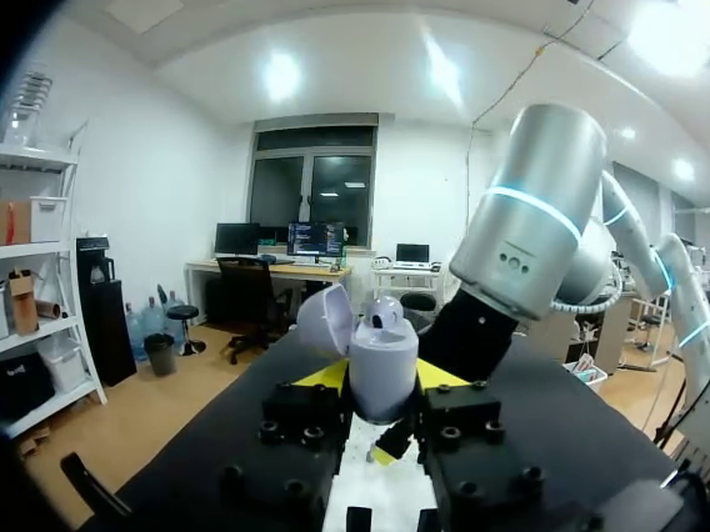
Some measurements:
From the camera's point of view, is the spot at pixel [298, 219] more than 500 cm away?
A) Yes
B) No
B
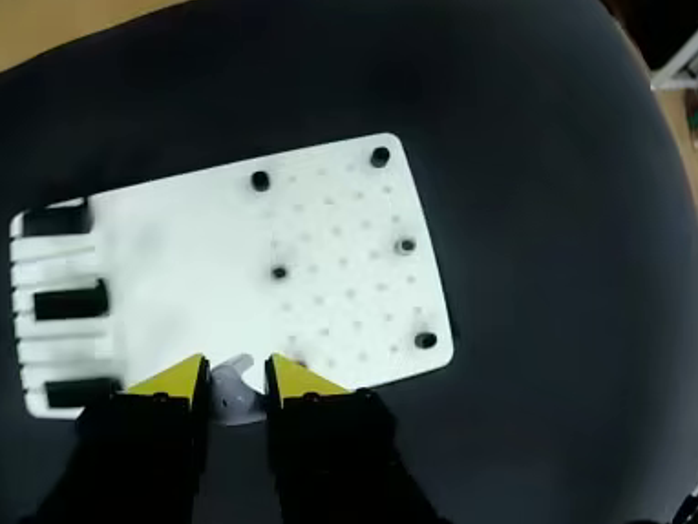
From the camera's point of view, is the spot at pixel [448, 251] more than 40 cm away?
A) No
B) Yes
A
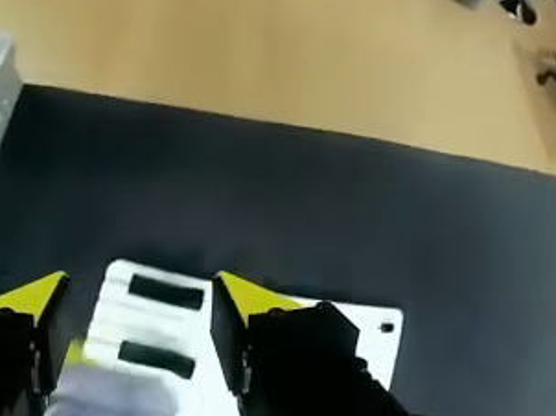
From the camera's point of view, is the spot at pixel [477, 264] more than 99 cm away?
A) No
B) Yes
A
